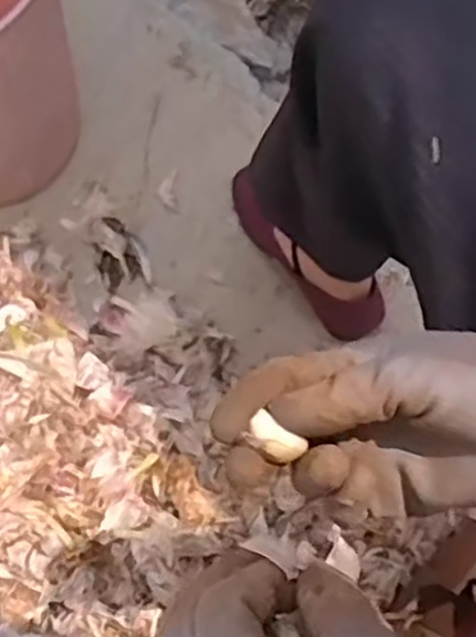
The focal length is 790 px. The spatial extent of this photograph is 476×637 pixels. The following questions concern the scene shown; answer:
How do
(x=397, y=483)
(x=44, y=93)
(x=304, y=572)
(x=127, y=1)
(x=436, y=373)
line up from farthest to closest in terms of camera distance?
(x=127, y=1)
(x=44, y=93)
(x=397, y=483)
(x=436, y=373)
(x=304, y=572)

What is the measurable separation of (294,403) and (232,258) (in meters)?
0.604

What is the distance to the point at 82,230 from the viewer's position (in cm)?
89.5

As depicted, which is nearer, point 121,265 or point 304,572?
point 304,572

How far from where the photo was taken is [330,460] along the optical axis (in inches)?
11.85

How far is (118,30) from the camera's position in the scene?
3.342ft

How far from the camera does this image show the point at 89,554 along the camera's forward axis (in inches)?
27.49

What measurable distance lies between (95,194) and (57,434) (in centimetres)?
32.0

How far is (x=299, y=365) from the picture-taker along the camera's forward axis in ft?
1.125

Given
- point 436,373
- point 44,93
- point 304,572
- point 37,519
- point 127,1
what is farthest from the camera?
point 127,1

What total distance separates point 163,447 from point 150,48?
0.512 m

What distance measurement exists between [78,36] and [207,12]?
0.709ft

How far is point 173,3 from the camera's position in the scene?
1.135 m

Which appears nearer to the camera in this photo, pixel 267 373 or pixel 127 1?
pixel 267 373

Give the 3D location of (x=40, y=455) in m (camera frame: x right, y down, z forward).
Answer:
(-0.188, 0.130, 0.730)

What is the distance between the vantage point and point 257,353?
0.859 metres

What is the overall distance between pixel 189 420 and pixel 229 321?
5.34 inches

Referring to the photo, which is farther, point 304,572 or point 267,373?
point 267,373

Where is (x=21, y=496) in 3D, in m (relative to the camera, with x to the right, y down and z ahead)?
(-0.196, 0.160, 0.689)

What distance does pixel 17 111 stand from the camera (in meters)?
0.799

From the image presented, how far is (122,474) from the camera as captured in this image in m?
0.729

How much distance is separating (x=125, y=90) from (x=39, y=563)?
58.3cm

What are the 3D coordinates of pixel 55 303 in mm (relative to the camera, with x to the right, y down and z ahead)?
(-200, -14, 866)
